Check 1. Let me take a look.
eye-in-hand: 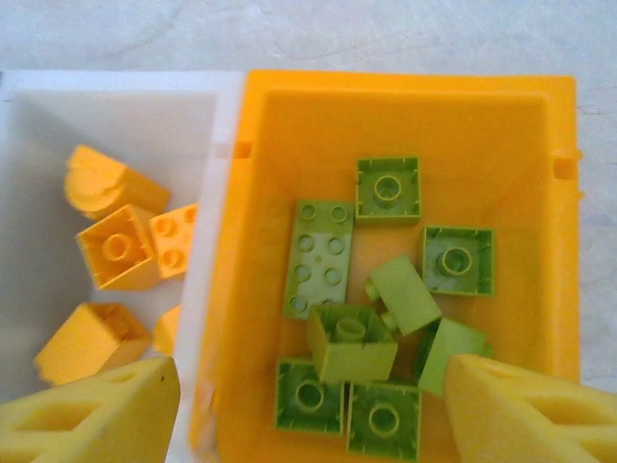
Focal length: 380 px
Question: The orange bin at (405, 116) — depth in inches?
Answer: 5.9 in.

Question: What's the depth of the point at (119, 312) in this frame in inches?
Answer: 8.4 in.

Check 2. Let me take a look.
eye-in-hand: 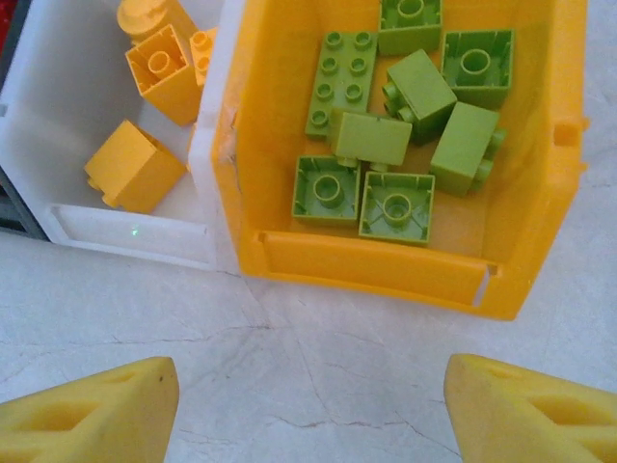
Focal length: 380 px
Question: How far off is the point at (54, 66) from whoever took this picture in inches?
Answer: 7.6 in.

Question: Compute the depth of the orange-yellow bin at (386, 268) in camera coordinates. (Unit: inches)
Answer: 6.1 in.

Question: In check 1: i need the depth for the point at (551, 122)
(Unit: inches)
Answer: 5.0 in.

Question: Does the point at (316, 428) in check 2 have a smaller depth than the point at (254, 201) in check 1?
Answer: No.

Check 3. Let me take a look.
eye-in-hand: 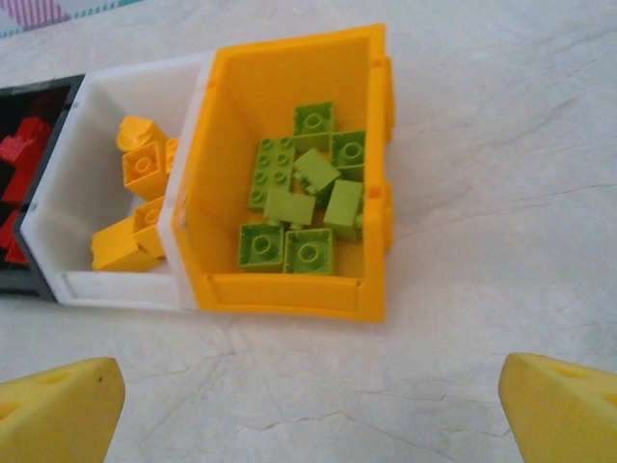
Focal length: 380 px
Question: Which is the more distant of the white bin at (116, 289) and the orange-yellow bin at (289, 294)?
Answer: The white bin.

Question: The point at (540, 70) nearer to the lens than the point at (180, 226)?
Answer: No.

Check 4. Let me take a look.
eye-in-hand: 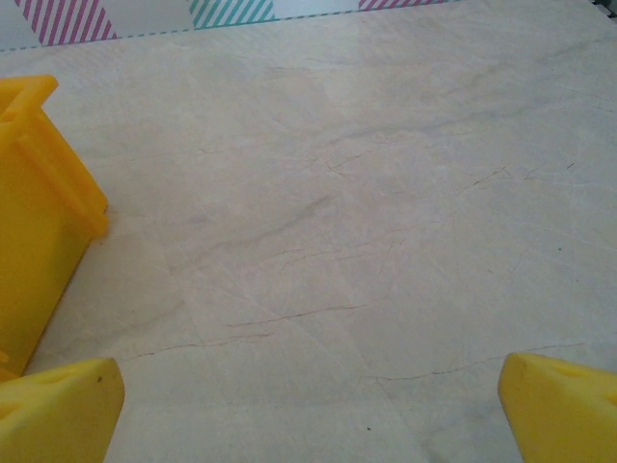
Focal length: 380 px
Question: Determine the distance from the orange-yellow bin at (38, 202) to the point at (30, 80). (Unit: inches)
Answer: 2.3 in.

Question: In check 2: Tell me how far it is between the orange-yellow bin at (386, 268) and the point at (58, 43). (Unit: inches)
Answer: 7.8 in.

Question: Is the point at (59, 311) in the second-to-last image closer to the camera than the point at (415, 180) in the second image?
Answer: No.

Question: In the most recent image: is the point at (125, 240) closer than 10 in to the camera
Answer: Yes.

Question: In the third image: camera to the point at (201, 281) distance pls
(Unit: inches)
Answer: 9.2 in.

